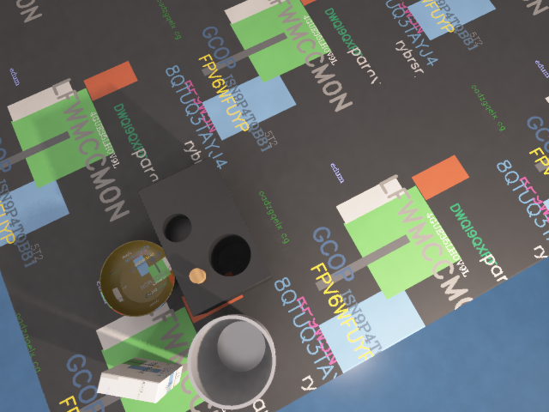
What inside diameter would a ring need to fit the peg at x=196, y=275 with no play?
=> 0.014 m
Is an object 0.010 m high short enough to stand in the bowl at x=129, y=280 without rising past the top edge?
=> yep
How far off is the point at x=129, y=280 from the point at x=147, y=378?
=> 0.131 m
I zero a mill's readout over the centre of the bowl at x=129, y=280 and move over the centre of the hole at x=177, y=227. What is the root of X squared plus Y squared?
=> 0.072 m
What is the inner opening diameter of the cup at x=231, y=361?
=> 0.071 m
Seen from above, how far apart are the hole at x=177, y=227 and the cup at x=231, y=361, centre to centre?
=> 0.137 m
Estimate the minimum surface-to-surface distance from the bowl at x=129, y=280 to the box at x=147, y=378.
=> 0.044 m
